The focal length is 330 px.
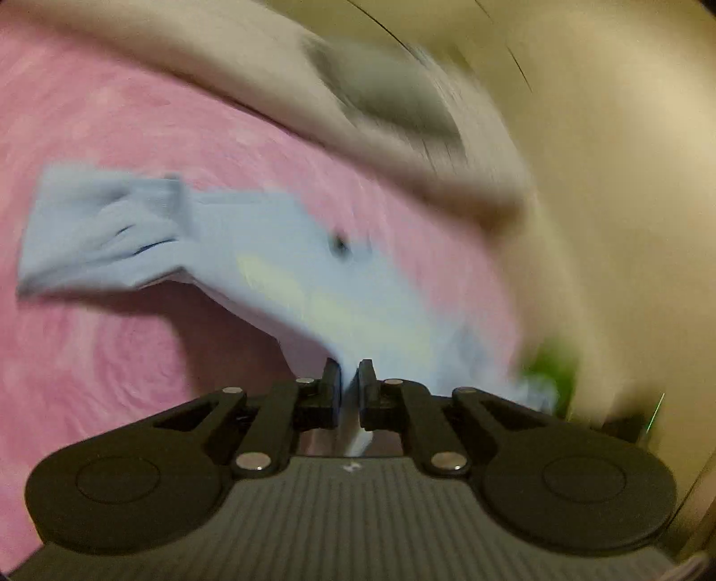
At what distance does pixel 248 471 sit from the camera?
60mm

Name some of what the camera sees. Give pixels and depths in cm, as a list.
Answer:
- green garment [548,367]: 86.5 cm
- light blue T-shirt [278,250]: 45.5 cm
- whitish blanket [269,81]: 54.0 cm
- pink bedspread [112,358]: 24.0 cm

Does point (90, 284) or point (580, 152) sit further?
point (580, 152)

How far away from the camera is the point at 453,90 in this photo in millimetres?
1000

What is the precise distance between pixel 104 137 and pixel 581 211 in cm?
150.5

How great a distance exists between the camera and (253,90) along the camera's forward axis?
54.0 cm

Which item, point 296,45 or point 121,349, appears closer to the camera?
point 121,349

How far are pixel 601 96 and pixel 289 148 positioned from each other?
58.91 inches

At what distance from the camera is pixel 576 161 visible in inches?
45.29

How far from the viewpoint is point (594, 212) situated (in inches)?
43.03

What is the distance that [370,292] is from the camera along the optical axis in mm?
565

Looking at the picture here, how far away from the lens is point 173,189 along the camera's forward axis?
13.13 inches

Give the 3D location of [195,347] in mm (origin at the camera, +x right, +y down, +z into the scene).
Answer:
(-155, 51, 305)

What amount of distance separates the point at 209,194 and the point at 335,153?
1.314 feet

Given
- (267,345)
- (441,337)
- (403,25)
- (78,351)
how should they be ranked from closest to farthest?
(78,351) < (267,345) < (441,337) < (403,25)

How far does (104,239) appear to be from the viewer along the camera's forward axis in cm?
25.2

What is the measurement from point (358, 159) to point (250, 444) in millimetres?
790

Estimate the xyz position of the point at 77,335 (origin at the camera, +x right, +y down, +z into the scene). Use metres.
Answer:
(-0.241, 0.035, 0.222)
